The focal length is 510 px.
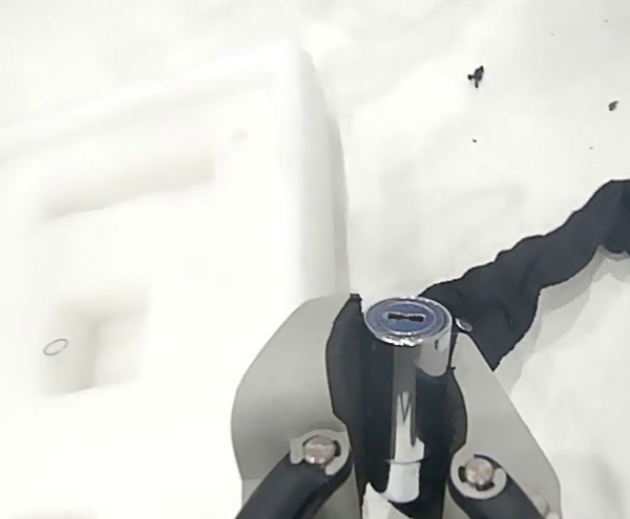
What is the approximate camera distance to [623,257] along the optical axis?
0.195 metres

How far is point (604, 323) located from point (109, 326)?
0.716 feet

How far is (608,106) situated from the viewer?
0.794 feet

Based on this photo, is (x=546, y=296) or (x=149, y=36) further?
(x=149, y=36)

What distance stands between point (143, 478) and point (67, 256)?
0.403 ft

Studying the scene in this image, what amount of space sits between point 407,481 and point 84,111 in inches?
10.90

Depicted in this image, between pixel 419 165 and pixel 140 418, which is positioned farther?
pixel 419 165

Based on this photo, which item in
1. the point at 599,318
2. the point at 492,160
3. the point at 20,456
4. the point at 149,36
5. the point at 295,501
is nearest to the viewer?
the point at 295,501

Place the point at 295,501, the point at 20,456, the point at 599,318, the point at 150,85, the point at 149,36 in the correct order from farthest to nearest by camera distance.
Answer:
the point at 149,36, the point at 150,85, the point at 20,456, the point at 599,318, the point at 295,501

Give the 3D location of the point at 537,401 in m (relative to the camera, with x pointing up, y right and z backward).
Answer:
(-0.053, 0.084, -0.177)

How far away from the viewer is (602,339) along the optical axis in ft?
0.592

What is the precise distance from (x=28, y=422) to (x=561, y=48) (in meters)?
0.315

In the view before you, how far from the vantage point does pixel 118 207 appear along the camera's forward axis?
0.872 feet

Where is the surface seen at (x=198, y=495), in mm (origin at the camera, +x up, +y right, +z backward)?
(-80, -41, -169)

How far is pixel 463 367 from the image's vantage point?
10.0cm

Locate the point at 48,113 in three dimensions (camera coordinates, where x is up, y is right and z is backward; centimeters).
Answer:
(7.8, -14.5, -31.4)

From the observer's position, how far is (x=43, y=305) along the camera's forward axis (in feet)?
0.808

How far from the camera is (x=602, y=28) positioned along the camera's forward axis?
0.272 meters

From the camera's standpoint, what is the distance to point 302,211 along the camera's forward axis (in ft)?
0.736

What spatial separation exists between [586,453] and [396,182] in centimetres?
15.7

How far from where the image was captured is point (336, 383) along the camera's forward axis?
9.0 centimetres

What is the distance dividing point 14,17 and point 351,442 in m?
0.533
